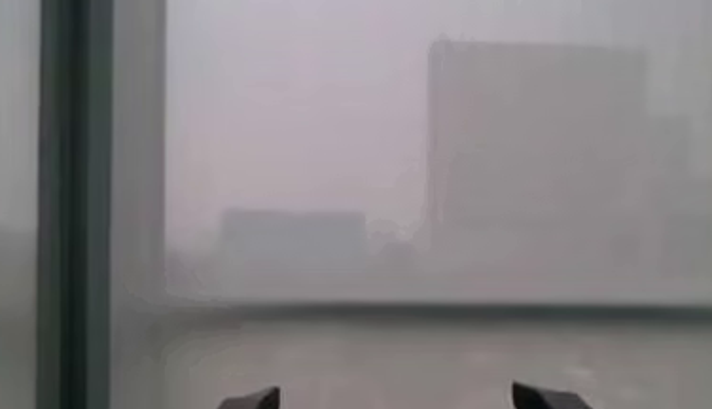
**Question:** How distant is the spot at (392, 156) from the spot at (396, 108), in centimeters?
**Answer:** around 7.0 cm

**Question:** I'd like to know the distance between the spot at (646, 228) and the spot at (379, 398). (in centimeters)
**Answer:** around 47.3 cm

**Question:** What is the distance between the camera and the spot at (379, 398), in centimeters?
**Answer:** around 87.4 cm

